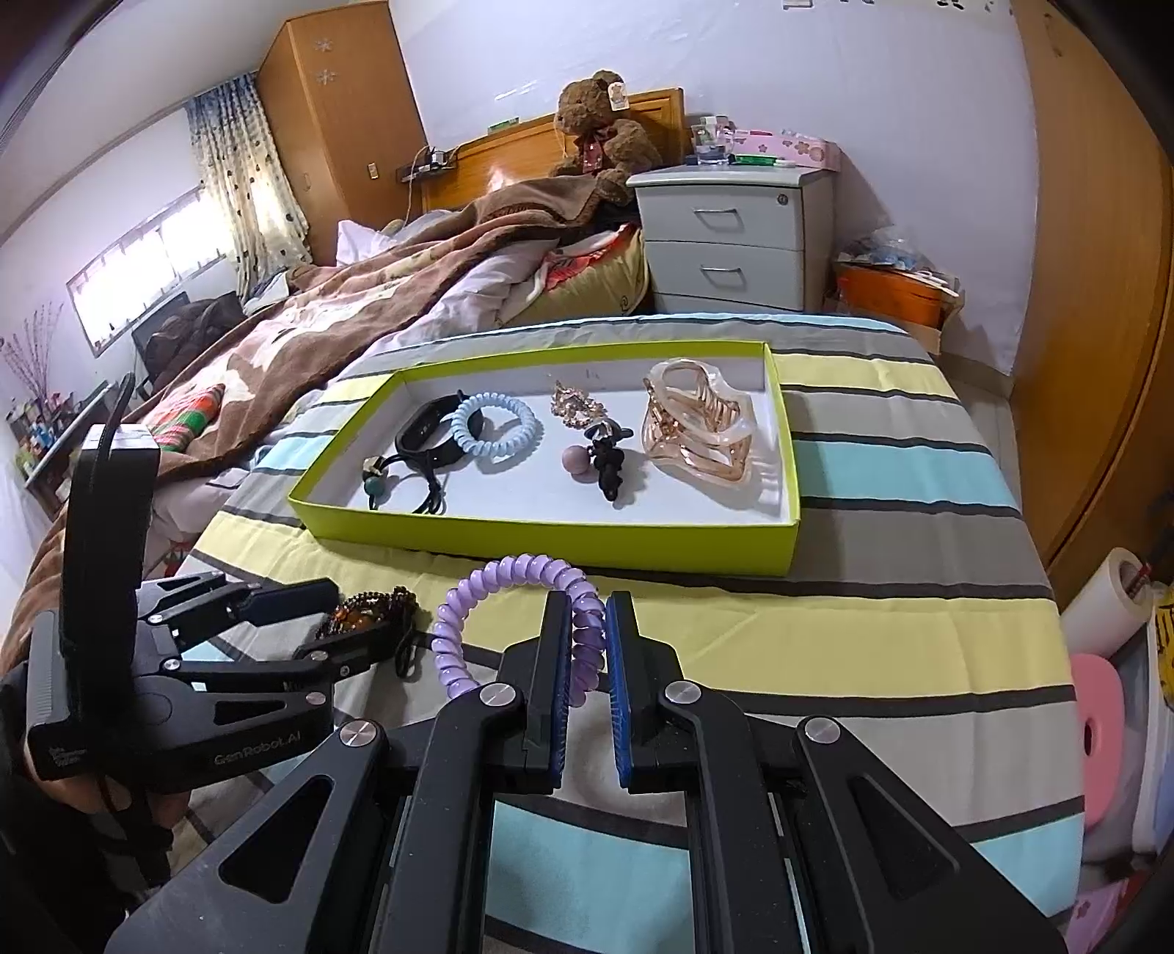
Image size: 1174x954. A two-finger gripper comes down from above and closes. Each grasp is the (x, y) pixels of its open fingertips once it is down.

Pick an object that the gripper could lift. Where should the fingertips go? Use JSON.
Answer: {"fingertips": [[630, 477], [765, 427]]}

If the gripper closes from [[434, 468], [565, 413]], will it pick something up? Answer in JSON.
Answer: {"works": true}

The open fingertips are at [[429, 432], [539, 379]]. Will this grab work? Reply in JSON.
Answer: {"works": false, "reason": "misses"}

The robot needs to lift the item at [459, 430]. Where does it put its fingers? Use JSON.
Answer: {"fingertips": [[445, 457], [550, 415]]}

